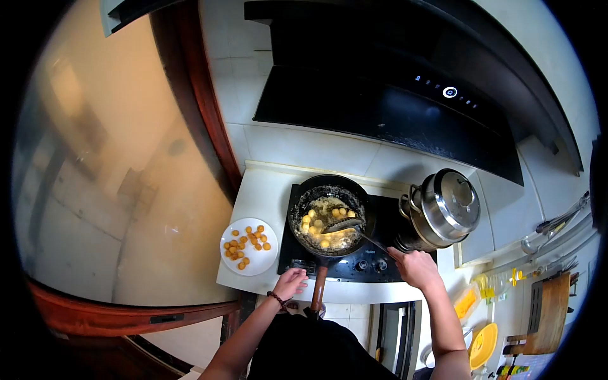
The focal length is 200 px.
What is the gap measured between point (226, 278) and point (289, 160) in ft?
2.01

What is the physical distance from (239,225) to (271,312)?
46.9 cm

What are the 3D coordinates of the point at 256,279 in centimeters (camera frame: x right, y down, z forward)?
(-20.5, 37.0, 68.3)

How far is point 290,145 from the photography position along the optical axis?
2.699 feet

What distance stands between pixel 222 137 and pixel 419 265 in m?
0.83

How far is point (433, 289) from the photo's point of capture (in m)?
0.32

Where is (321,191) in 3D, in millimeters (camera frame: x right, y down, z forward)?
(51, 24, 812)

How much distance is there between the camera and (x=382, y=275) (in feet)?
2.47

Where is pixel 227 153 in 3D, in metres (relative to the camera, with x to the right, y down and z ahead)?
(-0.371, -0.149, 0.831)

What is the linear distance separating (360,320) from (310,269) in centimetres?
99.4

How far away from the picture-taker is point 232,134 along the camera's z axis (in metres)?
0.78

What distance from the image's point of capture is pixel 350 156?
0.83 metres

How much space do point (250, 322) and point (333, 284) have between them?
1.374ft

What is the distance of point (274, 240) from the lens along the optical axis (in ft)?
2.57

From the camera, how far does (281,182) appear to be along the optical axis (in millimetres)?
912

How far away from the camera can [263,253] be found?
0.75 metres

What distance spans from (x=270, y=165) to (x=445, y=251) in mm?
1037

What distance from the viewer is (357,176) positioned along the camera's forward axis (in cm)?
92.9
